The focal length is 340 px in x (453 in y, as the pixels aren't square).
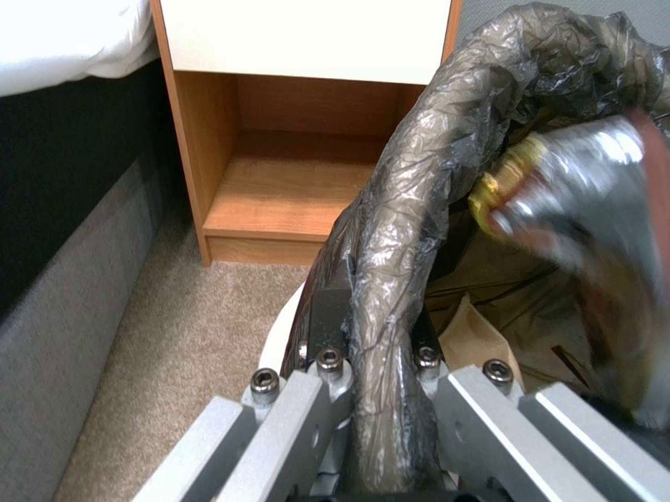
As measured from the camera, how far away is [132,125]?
0.472m

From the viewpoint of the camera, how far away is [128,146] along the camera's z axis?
46.6cm

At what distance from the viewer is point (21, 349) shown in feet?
1.073

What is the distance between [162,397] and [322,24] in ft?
1.406

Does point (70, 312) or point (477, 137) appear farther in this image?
point (70, 312)

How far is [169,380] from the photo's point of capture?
479 mm

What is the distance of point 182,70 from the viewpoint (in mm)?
455

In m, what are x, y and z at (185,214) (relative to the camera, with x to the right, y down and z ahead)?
(-0.304, -0.061, 0.698)

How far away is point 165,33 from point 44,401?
352 mm

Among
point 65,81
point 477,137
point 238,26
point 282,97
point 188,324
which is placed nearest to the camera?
point 477,137

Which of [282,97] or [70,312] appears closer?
[70,312]

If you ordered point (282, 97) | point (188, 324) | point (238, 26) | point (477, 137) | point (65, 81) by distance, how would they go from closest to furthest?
1. point (477, 137)
2. point (65, 81)
3. point (238, 26)
4. point (188, 324)
5. point (282, 97)

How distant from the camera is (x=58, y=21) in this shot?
0.310 metres

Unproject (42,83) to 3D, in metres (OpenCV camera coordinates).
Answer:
(-0.254, -0.112, 0.293)

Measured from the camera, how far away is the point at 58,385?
381 mm

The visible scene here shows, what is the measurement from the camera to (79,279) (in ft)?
1.364

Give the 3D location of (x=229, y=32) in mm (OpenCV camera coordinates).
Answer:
(-133, -212, 431)

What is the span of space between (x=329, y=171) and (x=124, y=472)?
50.8 centimetres

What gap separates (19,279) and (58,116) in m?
0.126

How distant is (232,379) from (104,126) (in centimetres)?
29.6

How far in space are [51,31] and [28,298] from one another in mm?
193

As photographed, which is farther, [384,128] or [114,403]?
[384,128]

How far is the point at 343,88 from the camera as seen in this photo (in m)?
0.767
